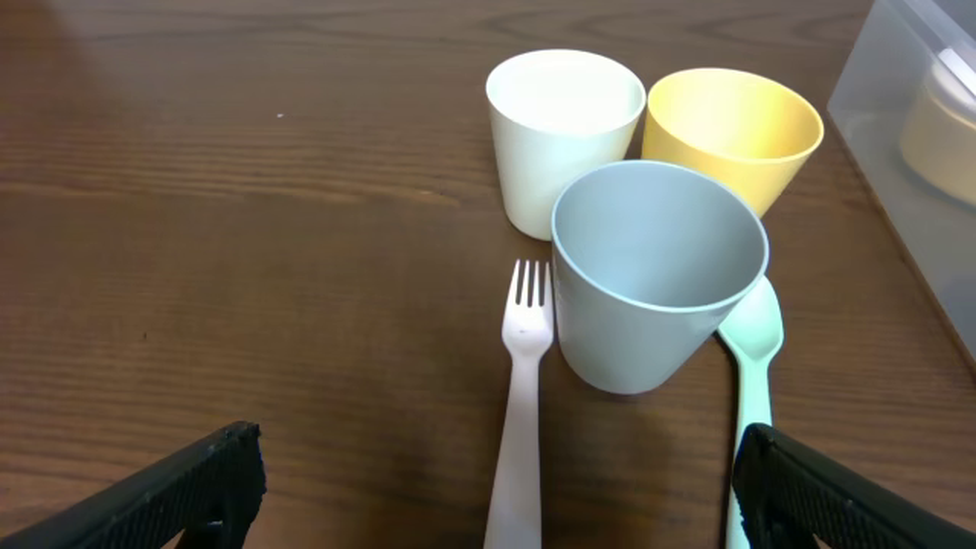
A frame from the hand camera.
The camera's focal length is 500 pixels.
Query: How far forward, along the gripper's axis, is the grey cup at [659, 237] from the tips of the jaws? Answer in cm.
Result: 13.4 cm
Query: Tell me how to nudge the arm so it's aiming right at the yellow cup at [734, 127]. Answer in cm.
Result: 12.7 cm to the right; 2.8 cm up
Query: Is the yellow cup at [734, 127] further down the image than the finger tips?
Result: no
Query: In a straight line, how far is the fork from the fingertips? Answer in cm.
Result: 14.8 cm
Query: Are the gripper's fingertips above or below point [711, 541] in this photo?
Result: above
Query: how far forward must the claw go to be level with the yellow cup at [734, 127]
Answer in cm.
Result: 19.5 cm
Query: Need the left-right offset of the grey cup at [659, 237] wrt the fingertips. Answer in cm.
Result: 7.5 cm to the right
